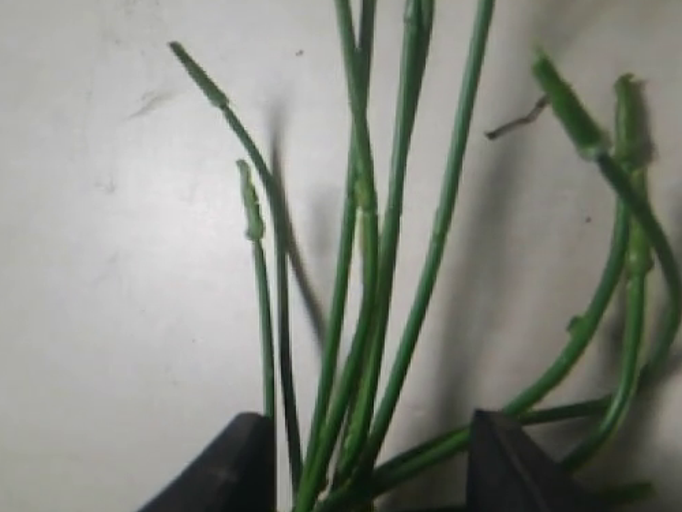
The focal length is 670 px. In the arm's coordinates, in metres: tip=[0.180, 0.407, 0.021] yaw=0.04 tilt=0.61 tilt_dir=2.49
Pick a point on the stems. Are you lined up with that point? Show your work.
Stems: pixel (341, 271)
Spot straight below the gripper: (432, 433)
Offset right in the image ~ -0.023 m
Offset up in the image ~ 0.035 m
Image right, in the arm's axes = (cos(yaw), sin(yaw)) = (cos(0.04), sin(0.04)) = (0.999, 0.040)
Image up, in the arm's axes = (-sin(yaw), cos(yaw)) = (-0.040, 0.999)
Move = offset right * image right + offset up * image up = -0.023 * (0.999, 0.040) + 0.035 * (-0.040, 0.999) = (-0.024, 0.034) m
New position = tip + move = (0.180, 0.407) + (-0.024, 0.034) = (0.156, 0.441) m
Length of the move = sqrt((-0.024)**2 + 0.034**2) = 0.042 m
Lined up (within 0.02 m)? 0.042 >= 0.02, so no
